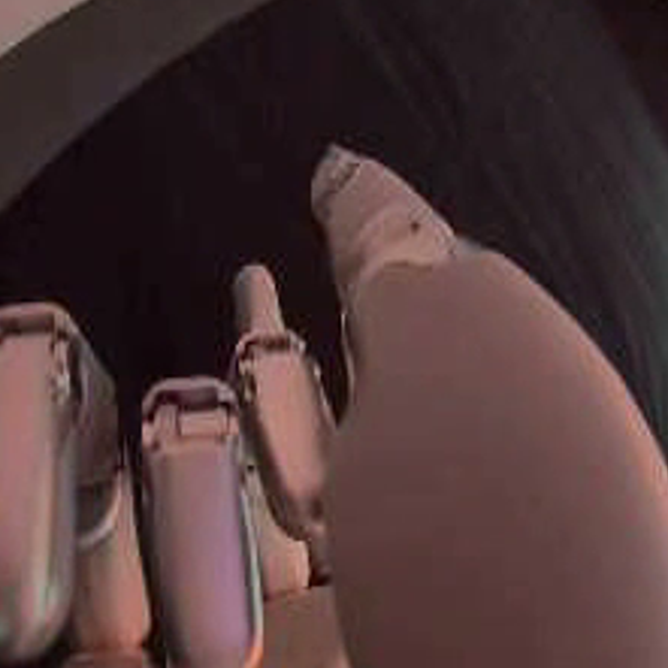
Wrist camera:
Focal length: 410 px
Q: When you look at this picture and think about how far things are from the camera, which would you say is nearer, point (536, 201) or point (624, 264)?
A: point (536, 201)
Q: When you look at this picture and think about how far things are from the camera, which would you say is nearer, point (542, 222) or point (639, 355)?
A: point (542, 222)
Q: When you look at this picture and think about how far things are from the camera, which would you say is nearer, point (80, 92) or point (473, 143)?
A: point (80, 92)
